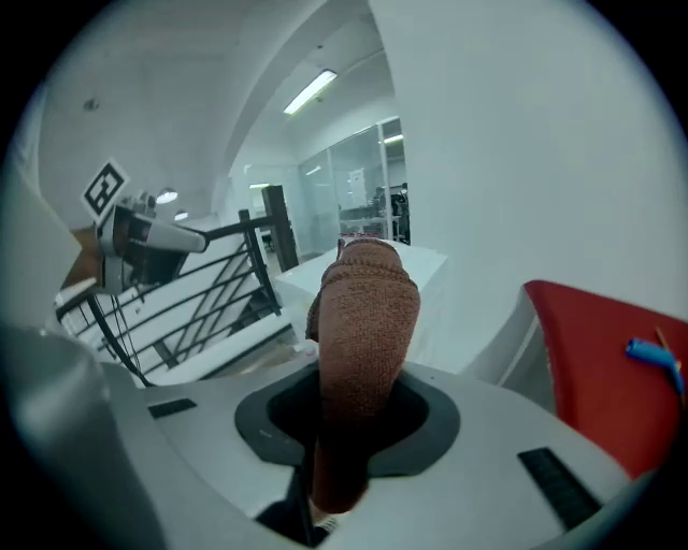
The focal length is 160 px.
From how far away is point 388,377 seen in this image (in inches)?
2.69

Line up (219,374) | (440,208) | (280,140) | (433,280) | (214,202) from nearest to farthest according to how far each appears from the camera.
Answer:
(433,280), (440,208), (219,374), (280,140), (214,202)

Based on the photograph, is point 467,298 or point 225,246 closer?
point 467,298

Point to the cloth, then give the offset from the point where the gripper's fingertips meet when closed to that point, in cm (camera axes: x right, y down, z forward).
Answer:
(360, 321), offset (1.3, -3.3, -3.4)

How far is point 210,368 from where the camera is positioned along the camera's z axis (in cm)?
98.6

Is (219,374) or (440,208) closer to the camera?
(440,208)

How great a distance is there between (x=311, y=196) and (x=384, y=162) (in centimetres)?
214.7

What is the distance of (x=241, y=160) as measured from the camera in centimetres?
267.2

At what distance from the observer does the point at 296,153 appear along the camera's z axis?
11.291 ft

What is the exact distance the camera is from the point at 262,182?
3310 mm

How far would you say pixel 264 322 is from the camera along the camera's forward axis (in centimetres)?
151.0

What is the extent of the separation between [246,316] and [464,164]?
1730 millimetres

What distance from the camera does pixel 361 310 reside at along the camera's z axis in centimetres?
7.4

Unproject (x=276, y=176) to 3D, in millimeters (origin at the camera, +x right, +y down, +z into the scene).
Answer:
(-1750, -2479, 3474)

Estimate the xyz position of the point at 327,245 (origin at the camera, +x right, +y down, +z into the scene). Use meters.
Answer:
(-0.505, -0.782, 4.015)

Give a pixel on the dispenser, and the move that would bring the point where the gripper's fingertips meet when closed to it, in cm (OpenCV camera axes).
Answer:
[420, 266], offset (13.7, -7.0, 16.8)

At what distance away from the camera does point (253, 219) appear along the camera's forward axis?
119.1 centimetres

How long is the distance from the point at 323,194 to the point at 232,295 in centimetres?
280.5

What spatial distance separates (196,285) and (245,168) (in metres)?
2.62
